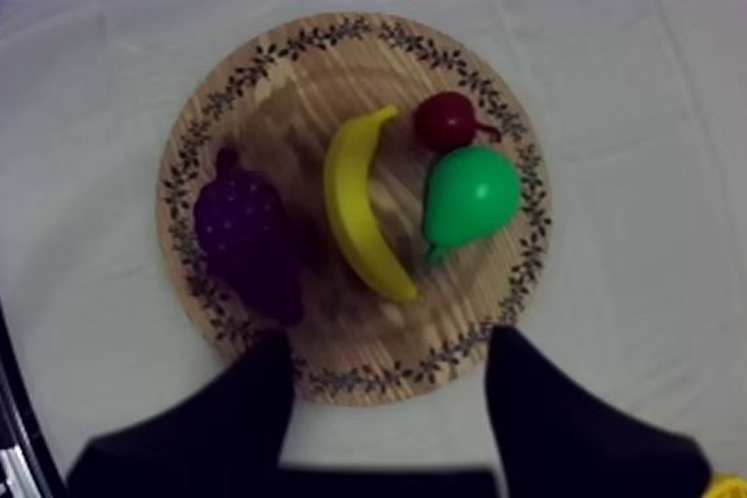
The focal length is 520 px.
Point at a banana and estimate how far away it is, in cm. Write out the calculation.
Position in the image: (366, 205)
Endpoints: (357, 117), (375, 292)
Size in the image = √((375 − 357)² + (292 − 117)²) = 176 px
Physical size ≈ 12.7 cm
Depth = focal length × physical size / size in the image = 520 × 12.7 / 176 = 37.5 cm
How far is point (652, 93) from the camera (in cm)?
45.2
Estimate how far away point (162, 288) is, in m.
0.348
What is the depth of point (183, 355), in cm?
35.0
